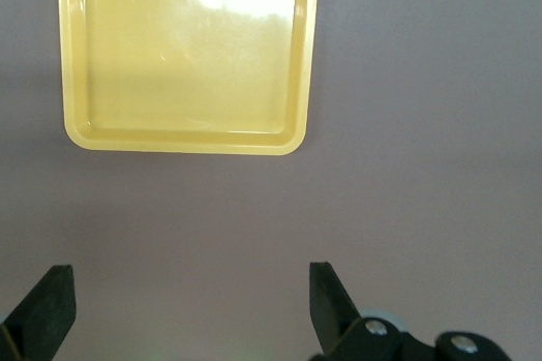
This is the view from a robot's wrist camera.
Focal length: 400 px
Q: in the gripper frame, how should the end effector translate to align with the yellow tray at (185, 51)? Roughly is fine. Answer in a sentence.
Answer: Go 31 mm to the left and 115 mm up.
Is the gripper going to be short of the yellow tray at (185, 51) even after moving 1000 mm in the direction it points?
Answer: nope
